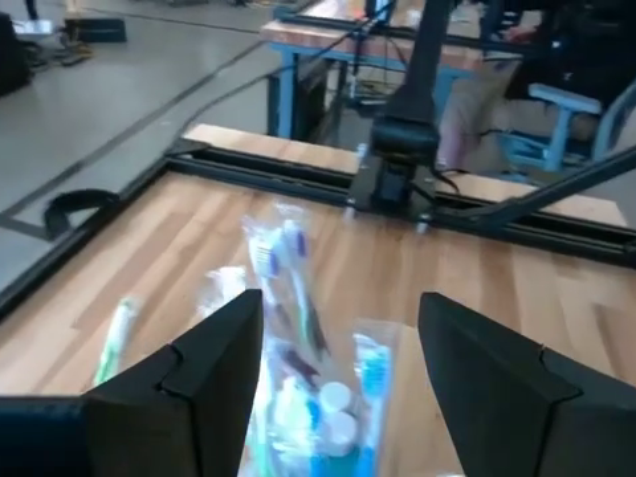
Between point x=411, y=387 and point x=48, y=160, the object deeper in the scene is point x=48, y=160.
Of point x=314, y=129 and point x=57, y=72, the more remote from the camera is point x=57, y=72.
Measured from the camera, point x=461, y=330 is eight centimetres away.
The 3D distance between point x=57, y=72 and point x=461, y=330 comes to four hundred thirty-four centimetres.
